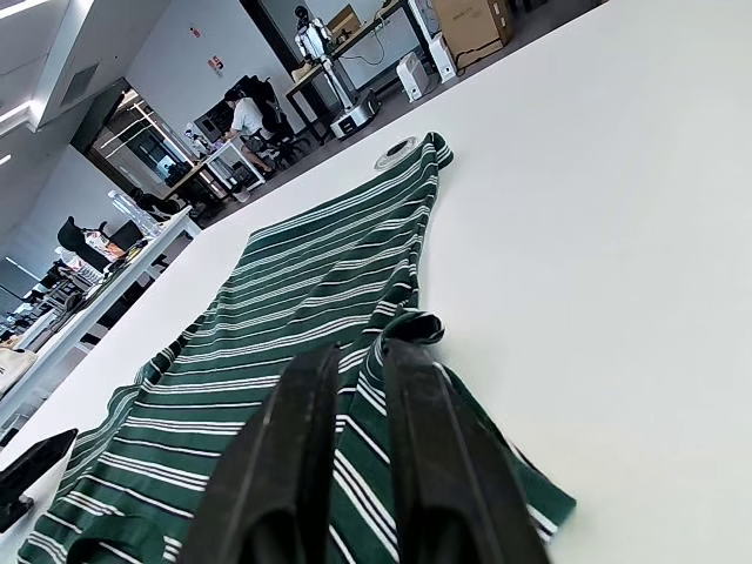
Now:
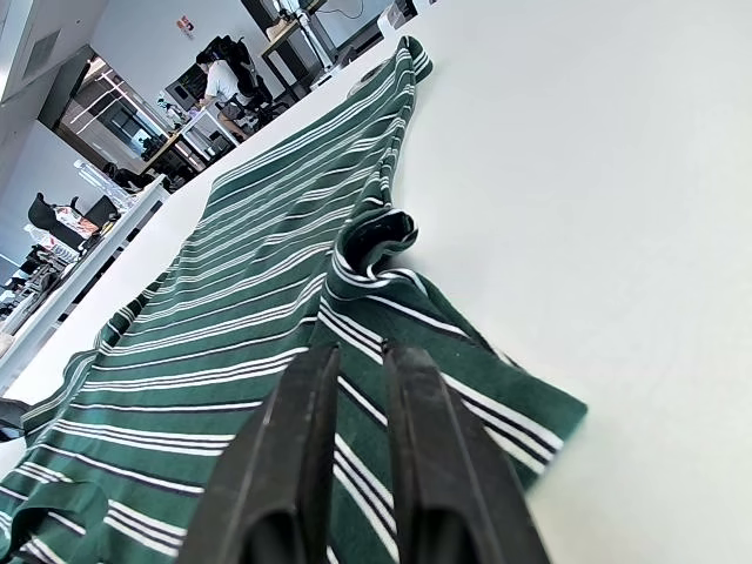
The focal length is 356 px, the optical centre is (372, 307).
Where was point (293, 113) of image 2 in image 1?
[321, 170]
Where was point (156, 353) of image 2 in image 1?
[200, 396]
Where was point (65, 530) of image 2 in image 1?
[120, 561]
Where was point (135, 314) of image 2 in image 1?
[176, 354]
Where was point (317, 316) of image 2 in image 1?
[356, 388]
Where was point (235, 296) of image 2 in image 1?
[275, 352]
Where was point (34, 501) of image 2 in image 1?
[89, 532]
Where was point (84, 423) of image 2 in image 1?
[130, 458]
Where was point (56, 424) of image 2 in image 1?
[102, 457]
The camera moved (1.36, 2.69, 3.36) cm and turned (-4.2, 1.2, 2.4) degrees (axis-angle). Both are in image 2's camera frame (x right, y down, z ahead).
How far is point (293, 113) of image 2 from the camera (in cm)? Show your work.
Same point in image 1: (321, 170)
Lens distortion: small
With the camera's turn undone = (321, 170) rotated by (4.2, -1.2, -2.4) degrees = (305, 141)
Disparity in y = 141 − 113 = 28 px
Pixels from centre = 141 − 307 = -166 px
Depth = (focal length × move down − pixels from centre × move ahead) / disparity = (356 × 2.69 − (-166) × 3.36) / 28 = (957.64 − (-557.76)) / 28 = 1515.4 / 28 = 54.1 cm
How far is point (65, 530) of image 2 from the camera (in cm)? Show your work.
Same point in image 1: (120, 561)
Lens distortion: small
With the camera's turn undone = (120, 561) rotated by (4.2, -1.2, -2.4) degrees = (131, 537)
Disparity in x = 131 − 65 = 66 px
Pixels from centre = 131 − 372 = -241 px
Depth = (focal length × move right − pixels from centre × move ahead) / disparity = (356 × 1.36 − (-241) × 3.36) / 66 = (484.16 − (-809.76)) / 66 = 1293.92 / 66 = 19.6 cm
